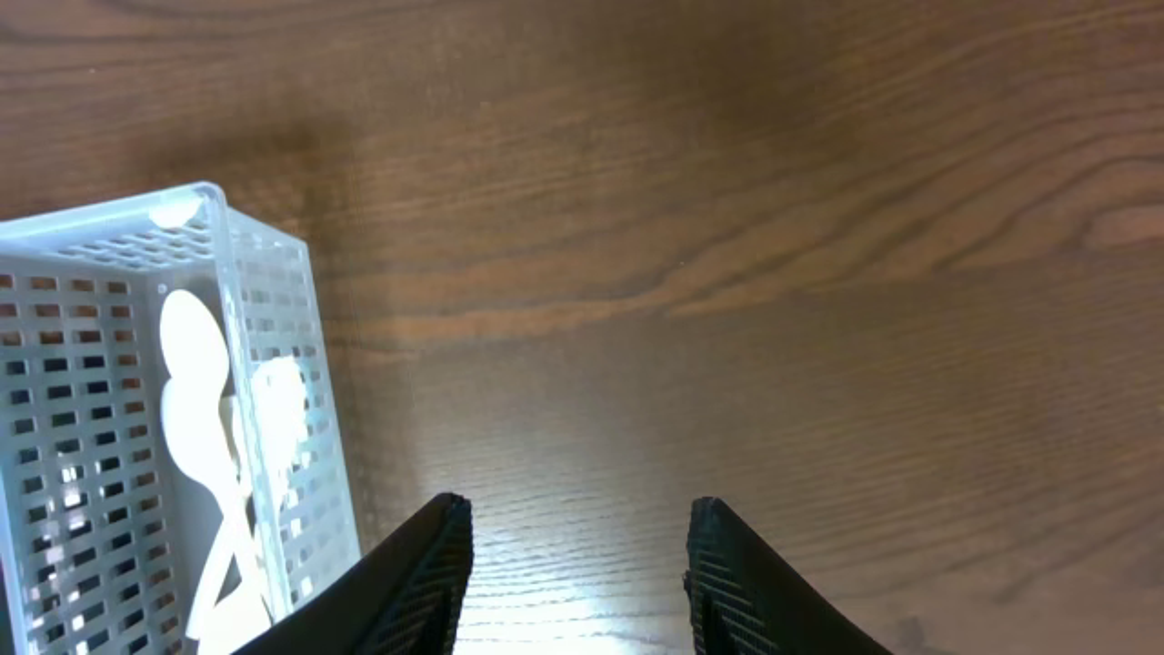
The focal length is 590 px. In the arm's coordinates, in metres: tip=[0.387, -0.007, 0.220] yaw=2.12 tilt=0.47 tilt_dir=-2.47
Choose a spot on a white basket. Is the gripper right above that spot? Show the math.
White basket: pixel (111, 521)
Going straight down, the gripper lands at: (602, 406)
Offset right in the image ≈ -0.252 m
Offset up in the image ≈ -0.061 m
Image right, in the arm's axes = (cos(yaw), sin(yaw)) = (cos(2.12), sin(2.12)) = (-0.522, 0.853)
Image up, in the arm's axes = (-sin(yaw), cos(yaw)) = (-0.853, -0.522)
Move = offset right × image right + offset up × image up = -0.252 × (-0.522, 0.853) + (-0.061) × (-0.853, -0.522) = (0.184, -0.183) m
New position = tip + move = (0.387, -0.007) + (0.184, -0.183) = (0.571, -0.190) m
Length of the move = √(0.184² + (-0.183)²) = 0.260 m
Lined up (within 0.02 m)? 0.260 ≥ 0.02, so no
